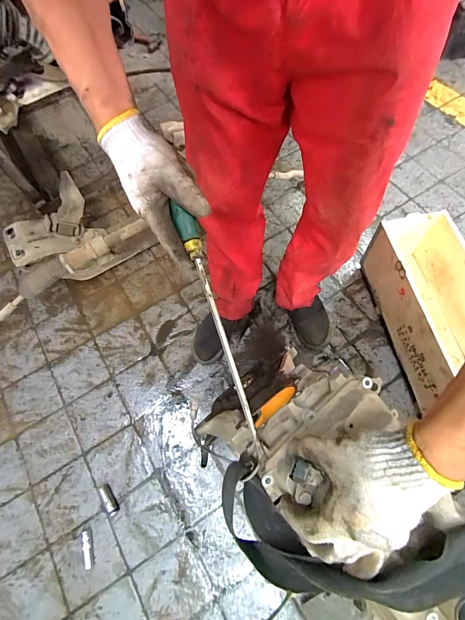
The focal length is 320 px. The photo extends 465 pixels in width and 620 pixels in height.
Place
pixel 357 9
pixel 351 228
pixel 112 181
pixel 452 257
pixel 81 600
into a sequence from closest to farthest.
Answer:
1. pixel 357 9
2. pixel 351 228
3. pixel 81 600
4. pixel 452 257
5. pixel 112 181

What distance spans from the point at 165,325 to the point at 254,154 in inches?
24.74

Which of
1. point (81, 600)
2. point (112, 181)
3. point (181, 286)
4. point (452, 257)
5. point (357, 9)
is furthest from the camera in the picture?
point (112, 181)

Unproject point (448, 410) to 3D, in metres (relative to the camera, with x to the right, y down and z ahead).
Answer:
(0.166, 0.077, 0.245)

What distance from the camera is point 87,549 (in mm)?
782

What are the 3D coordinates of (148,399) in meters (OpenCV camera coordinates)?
(-0.249, 0.267, 0.944)

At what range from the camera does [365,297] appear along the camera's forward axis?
104.5cm

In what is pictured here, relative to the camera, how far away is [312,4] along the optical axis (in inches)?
14.21

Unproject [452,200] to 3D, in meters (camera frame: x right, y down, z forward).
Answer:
(0.827, -0.410, 1.191)

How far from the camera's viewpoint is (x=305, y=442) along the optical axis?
13.02 inches

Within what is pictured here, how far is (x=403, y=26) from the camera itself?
358mm

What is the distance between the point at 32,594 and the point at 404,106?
122.8cm

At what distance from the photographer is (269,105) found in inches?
19.39

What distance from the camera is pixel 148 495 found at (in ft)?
2.739

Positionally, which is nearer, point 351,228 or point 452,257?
point 351,228

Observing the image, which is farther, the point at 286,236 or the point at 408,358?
the point at 286,236

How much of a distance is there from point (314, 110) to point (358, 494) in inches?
19.34

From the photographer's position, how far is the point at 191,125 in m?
0.534

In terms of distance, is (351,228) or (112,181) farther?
(112,181)

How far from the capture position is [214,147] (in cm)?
54.5

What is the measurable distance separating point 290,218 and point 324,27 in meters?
0.830

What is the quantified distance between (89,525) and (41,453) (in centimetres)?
24.3

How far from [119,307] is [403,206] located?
1.106 m
